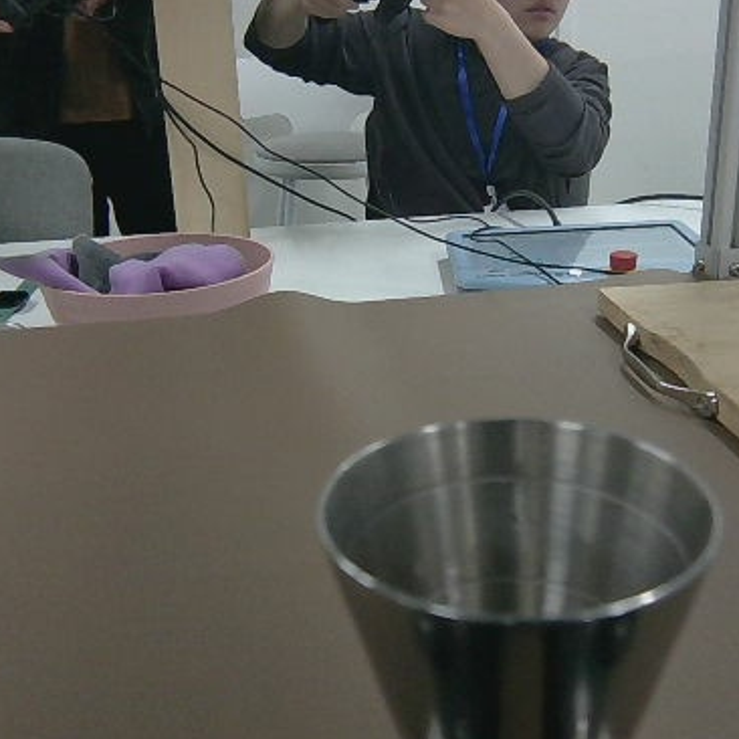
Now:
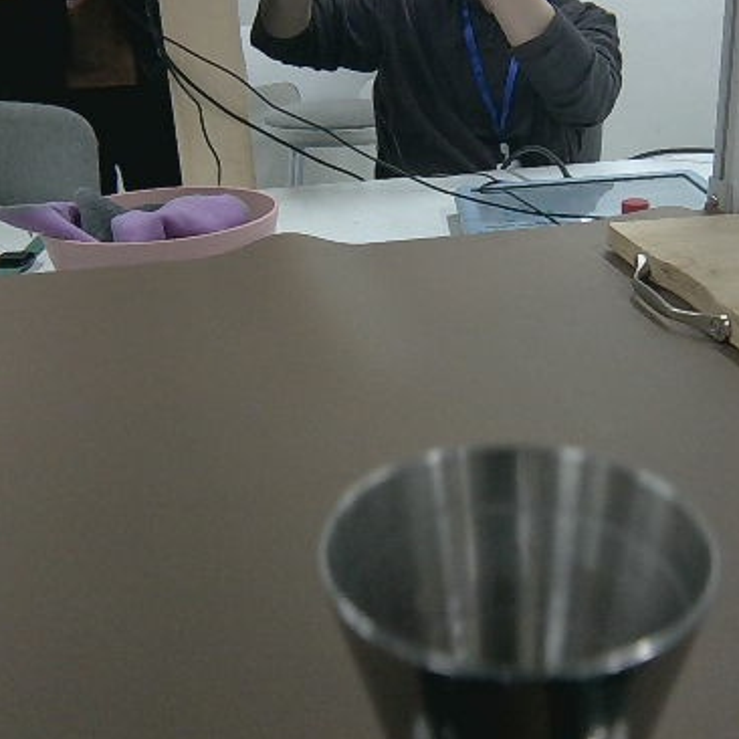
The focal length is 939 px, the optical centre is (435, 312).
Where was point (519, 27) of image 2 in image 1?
[514, 82]
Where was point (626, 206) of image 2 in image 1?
[615, 260]
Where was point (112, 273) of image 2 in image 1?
[110, 329]
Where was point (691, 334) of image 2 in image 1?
[679, 409]
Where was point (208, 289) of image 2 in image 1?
[206, 349]
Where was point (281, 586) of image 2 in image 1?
[282, 675]
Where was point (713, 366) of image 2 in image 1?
[700, 443]
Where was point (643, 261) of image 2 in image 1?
[632, 330]
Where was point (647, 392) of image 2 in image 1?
hidden
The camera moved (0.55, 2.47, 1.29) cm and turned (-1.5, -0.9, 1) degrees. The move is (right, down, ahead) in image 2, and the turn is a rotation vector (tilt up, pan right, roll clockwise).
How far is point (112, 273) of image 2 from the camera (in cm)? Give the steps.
In image 1: (110, 329)
Lens distortion: small
Corrected for the turn = (110, 329) rotated by (1.5, 0.9, -1) degrees = (127, 310)
Shift in y = 310 − 273 = 37 px
Pixels from centre = 310 − 312 = -2 px
Depth = (focal length × move down − pixels from centre × move ahead) / shift = (939 × 2.47 − (-2) × 1.29) / 37 = (2319.33 − (-2.58)) / 37 = 2321.91 / 37 = 62.8 cm
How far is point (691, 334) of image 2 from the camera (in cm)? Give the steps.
In image 1: (679, 409)
Lens distortion: small
Corrected for the turn = (679, 409) rotated by (1.5, 0.9, -1) degrees = (696, 380)
Shift in y = 380 − 334 = 46 px
Pixels from centre = 380 − 312 = 68 px
Depth = (focal length × move down − pixels from centre × move ahead) / shift = (939 × 2.47 − 68 × 1.29) / 46 = (2319.33 − 87.72) / 46 = 2231.61 / 46 = 48.5 cm
